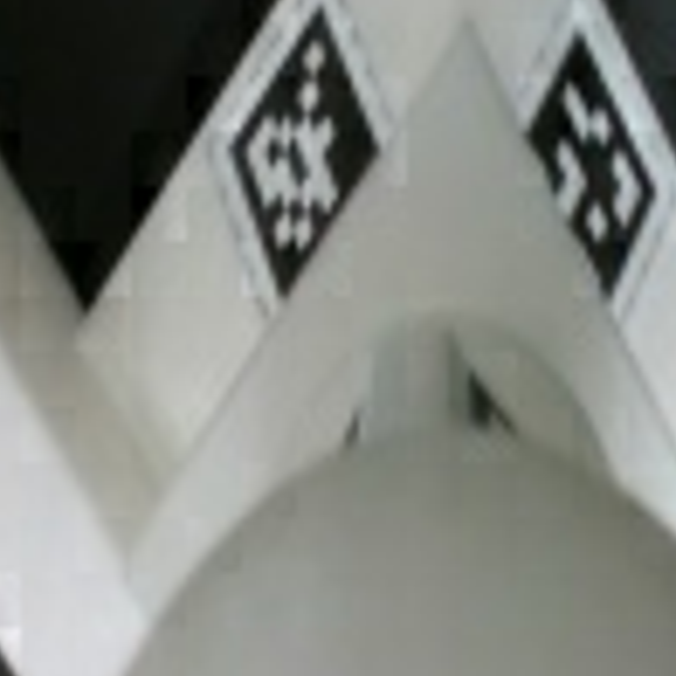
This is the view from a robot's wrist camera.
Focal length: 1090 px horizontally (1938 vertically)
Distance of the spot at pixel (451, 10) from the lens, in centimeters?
16.6 cm
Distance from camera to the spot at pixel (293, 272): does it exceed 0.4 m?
no
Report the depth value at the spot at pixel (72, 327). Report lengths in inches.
7.4 in
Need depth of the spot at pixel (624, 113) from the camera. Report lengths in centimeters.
17.3 cm
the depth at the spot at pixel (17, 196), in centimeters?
19.2 cm
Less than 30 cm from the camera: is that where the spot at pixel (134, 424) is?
yes
